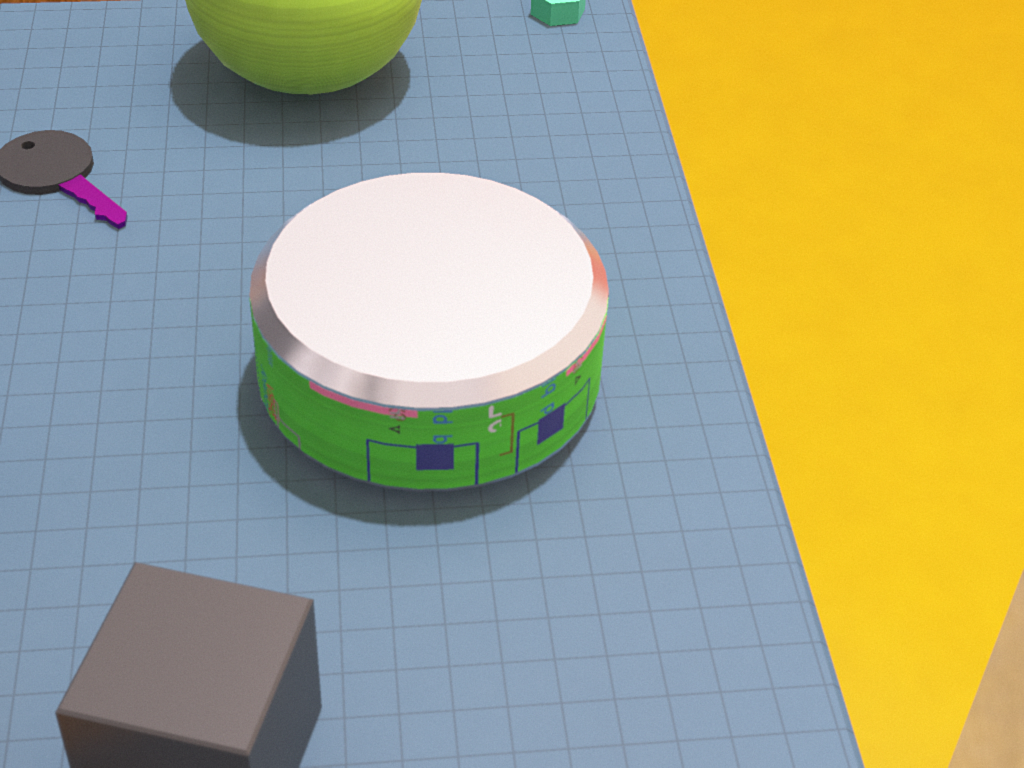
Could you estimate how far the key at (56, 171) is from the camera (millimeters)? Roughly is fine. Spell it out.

four hundred sixty-six millimetres

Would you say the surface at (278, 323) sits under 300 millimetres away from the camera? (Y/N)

N

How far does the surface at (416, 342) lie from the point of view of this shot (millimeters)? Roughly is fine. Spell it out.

three hundred seventy-one millimetres

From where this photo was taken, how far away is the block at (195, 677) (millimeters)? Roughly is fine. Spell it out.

three hundred one millimetres

